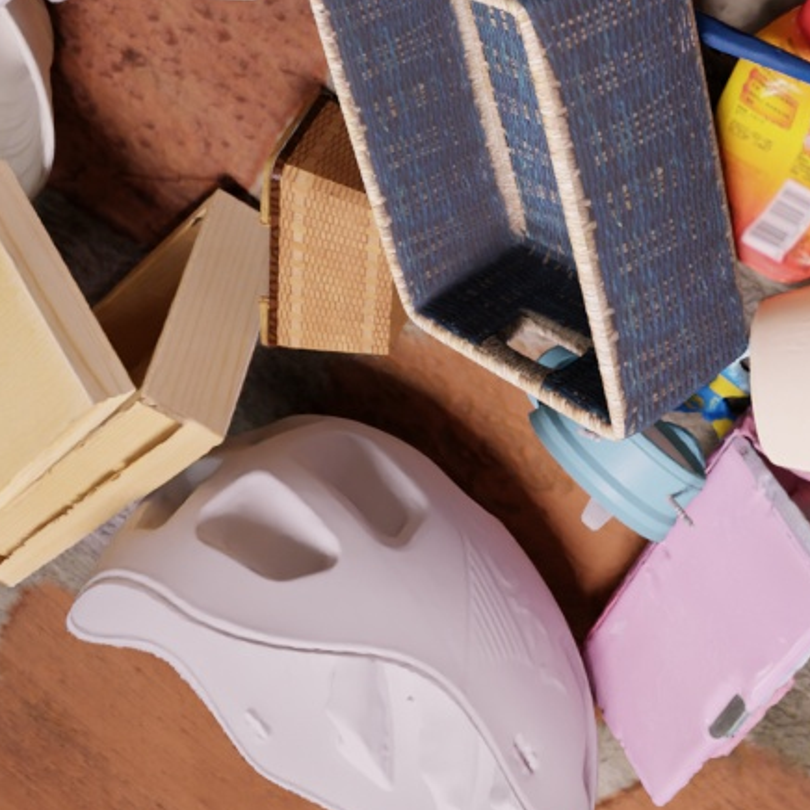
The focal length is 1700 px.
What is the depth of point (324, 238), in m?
0.74
